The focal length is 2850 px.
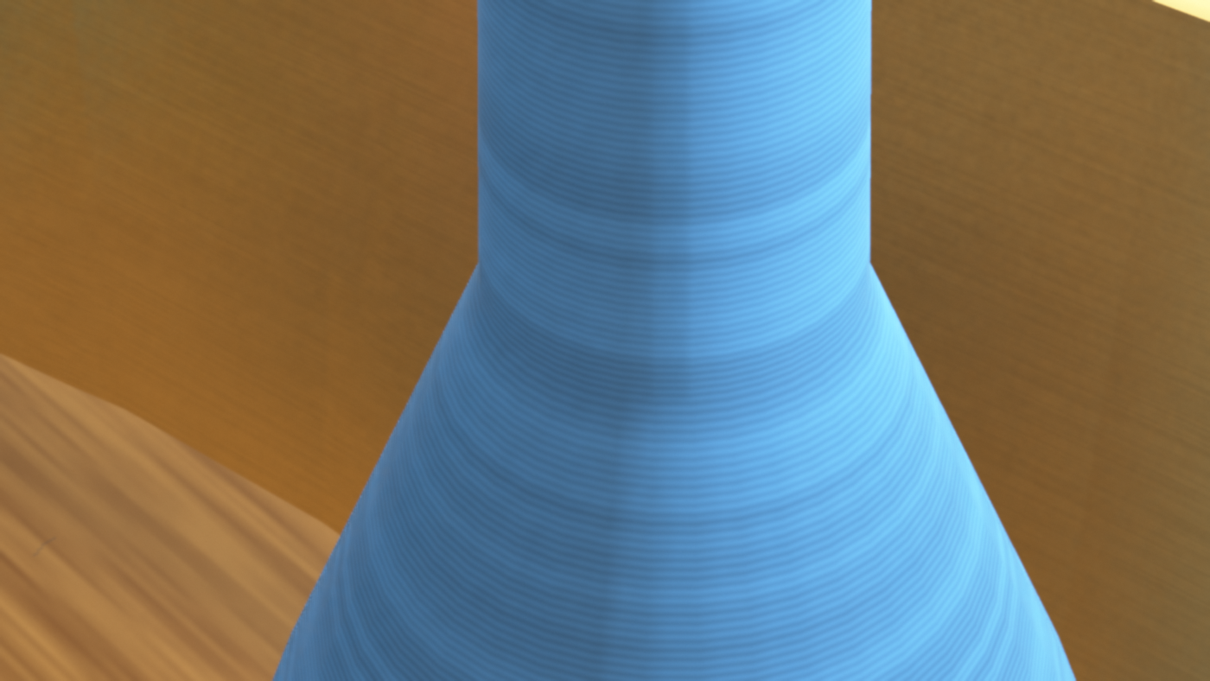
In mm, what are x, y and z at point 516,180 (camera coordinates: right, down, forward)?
(-7, -12, 216)

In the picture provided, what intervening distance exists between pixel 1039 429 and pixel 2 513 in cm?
26.1

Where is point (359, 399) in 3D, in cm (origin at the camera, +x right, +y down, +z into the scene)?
(-4.0, 1.0, 47.0)

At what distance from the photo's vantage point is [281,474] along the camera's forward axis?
1.631 feet

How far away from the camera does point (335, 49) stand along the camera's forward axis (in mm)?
431

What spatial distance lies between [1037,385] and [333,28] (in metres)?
0.124

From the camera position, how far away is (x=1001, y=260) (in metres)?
0.365

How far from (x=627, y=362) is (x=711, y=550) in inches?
0.67

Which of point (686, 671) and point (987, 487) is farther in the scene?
point (987, 487)

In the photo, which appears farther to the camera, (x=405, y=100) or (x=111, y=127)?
(x=111, y=127)

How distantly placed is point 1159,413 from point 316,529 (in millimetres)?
239

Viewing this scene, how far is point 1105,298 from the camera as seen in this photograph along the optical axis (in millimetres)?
357

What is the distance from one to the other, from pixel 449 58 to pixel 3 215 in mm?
130

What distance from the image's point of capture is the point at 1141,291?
353mm

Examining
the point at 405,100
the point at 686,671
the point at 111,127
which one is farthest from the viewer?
the point at 111,127

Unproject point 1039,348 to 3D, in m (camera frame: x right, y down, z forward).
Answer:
(0.056, 0.001, 0.368)

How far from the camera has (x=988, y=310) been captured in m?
0.371

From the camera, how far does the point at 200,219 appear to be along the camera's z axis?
476 millimetres

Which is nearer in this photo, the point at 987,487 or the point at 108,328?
the point at 987,487

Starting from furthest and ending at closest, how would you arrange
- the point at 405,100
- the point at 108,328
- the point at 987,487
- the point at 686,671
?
the point at 108,328 → the point at 405,100 → the point at 987,487 → the point at 686,671

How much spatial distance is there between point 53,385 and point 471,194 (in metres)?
0.198

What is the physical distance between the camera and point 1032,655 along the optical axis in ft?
0.828

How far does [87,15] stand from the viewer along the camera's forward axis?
468 mm
